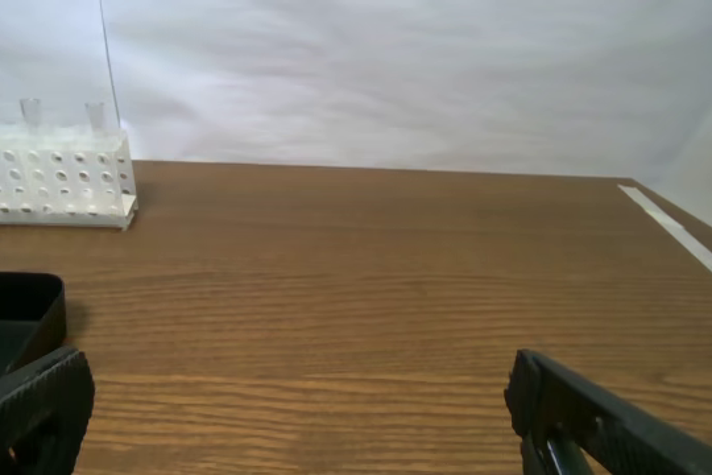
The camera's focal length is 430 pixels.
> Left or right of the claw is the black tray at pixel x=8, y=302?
left
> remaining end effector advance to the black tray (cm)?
18.8
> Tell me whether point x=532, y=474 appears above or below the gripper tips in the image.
below
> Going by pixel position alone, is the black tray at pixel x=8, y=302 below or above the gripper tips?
above
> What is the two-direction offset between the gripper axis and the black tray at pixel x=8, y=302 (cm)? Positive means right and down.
(-22.5, 12.2)
